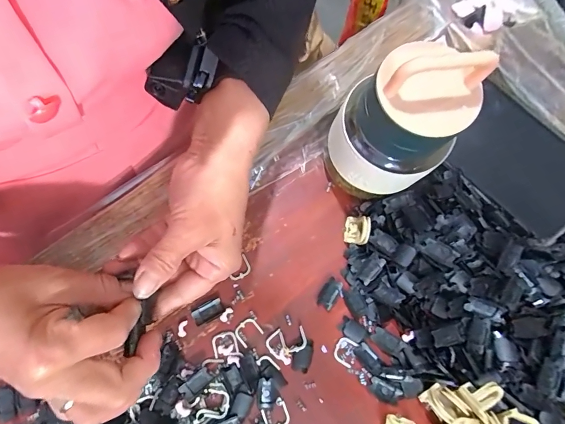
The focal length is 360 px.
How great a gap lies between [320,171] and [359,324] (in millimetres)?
127

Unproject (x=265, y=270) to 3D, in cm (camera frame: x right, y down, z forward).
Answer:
(-1.5, 4.7, 28.6)

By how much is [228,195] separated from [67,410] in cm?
15.3

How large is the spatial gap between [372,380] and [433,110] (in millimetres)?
192

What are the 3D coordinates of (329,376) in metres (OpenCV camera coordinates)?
(0.034, 0.123, 0.272)

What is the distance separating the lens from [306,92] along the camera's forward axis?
312 millimetres

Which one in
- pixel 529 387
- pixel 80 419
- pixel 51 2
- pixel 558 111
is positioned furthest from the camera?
pixel 558 111

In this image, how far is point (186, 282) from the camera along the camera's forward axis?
0.24 meters

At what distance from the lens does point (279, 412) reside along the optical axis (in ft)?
0.85

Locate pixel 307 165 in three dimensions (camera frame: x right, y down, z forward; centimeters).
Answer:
(2.0, -4.0, 31.4)

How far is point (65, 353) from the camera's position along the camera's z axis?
170 mm

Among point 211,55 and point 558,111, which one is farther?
point 558,111

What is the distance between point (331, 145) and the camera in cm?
27.8

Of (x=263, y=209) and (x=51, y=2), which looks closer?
(x=51, y=2)

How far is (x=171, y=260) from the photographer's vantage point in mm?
217

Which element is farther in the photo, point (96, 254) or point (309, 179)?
point (309, 179)

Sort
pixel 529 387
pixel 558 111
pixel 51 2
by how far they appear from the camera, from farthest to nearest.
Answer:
pixel 558 111 → pixel 529 387 → pixel 51 2

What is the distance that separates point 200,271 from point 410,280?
155 mm

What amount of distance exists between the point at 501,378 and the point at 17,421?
338 millimetres

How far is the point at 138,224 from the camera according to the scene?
0.890ft

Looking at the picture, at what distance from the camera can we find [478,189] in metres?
0.30

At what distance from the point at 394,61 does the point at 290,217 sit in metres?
0.14

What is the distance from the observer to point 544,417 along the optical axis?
10.02 inches
